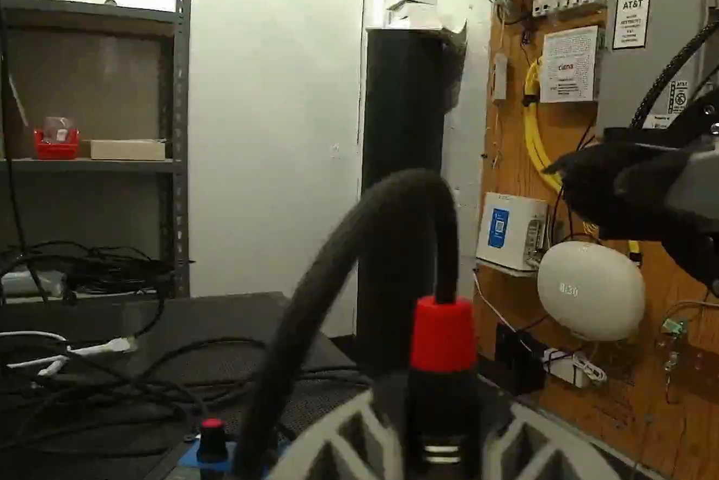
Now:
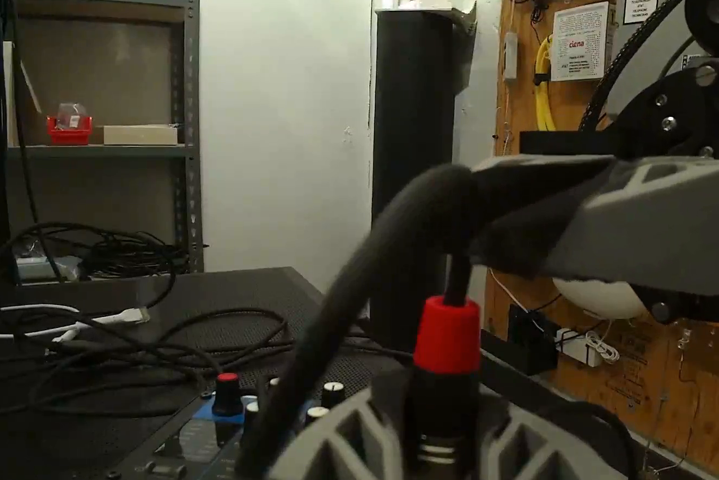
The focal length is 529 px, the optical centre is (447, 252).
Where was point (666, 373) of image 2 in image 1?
[653, 395]
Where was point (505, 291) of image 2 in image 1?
[492, 309]
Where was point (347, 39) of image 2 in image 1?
[337, 56]
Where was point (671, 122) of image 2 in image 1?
moved
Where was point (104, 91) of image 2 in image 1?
[92, 105]
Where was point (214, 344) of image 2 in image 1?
[203, 377]
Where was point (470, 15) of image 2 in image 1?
[460, 35]
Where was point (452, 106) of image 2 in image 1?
[441, 125]
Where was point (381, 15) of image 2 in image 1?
[372, 33]
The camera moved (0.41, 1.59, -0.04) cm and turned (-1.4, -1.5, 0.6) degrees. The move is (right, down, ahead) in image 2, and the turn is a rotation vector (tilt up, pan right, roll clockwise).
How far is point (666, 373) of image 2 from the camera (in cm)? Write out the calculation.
Match in image 1: (653, 395)
Lens distortion: small
With the camera's turn undone = (653, 395) rotated by (1.4, 1.5, -0.6) degrees = (669, 380)
Disparity in y = 380 − 373 = 7 px, too small to triangulate
Estimated depth ≈ 116.3 cm
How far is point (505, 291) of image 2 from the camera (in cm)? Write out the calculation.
Match in image 1: (492, 309)
Lens distortion: small
With the camera's turn undone = (492, 309) rotated by (1.4, 1.5, -0.6) degrees = (506, 296)
Disparity in y = 296 − 291 = 5 px, too small to triangulate
Estimated depth ≈ 164.4 cm
